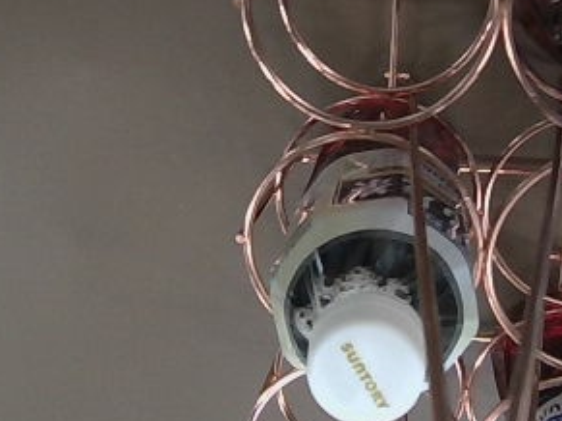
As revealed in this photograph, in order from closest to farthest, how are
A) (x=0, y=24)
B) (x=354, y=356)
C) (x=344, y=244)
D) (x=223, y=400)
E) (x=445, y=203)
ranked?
(x=354, y=356), (x=344, y=244), (x=445, y=203), (x=0, y=24), (x=223, y=400)

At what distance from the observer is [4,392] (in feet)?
1.654

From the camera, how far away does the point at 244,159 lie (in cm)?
44.2

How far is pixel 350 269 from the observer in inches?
10.80

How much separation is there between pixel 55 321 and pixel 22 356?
2.9 centimetres

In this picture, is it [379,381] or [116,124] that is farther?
[116,124]

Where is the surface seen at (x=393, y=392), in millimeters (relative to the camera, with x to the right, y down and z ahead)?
(31, 50, 246)

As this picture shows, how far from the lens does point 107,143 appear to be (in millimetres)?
453

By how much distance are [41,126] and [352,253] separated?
0.763ft

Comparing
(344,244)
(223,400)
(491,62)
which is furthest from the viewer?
(223,400)

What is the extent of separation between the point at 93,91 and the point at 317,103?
110mm

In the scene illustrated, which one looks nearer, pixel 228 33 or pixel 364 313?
pixel 364 313

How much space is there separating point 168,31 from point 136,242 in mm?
108

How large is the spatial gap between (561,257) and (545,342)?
4.4 centimetres

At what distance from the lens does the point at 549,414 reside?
0.367 m

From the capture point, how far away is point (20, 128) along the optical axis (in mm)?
460

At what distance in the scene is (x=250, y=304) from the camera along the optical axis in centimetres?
46.4

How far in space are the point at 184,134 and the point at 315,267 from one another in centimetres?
18.3

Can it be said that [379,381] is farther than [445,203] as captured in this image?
No

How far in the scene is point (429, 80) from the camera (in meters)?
0.410

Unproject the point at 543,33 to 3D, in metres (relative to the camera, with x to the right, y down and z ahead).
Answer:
(0.112, -0.076, 0.374)

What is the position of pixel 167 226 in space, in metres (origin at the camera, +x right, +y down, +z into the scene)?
(-0.057, 0.008, 0.460)

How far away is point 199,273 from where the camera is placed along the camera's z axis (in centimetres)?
46.4
